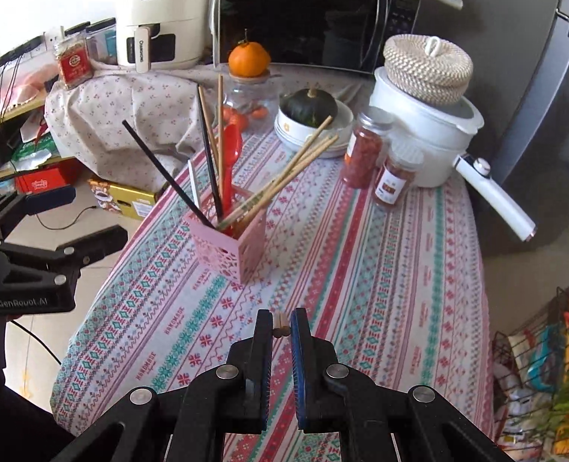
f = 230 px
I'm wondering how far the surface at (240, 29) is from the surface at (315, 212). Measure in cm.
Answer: 44.2 centimeters
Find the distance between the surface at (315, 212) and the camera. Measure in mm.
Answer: 459 millimeters
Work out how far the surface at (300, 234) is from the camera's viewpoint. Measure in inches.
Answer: 16.8 inches
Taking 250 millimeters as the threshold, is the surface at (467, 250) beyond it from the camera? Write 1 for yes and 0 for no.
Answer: 1
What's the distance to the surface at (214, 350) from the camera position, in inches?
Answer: 11.9 inches
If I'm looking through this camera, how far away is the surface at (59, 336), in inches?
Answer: 21.8 inches
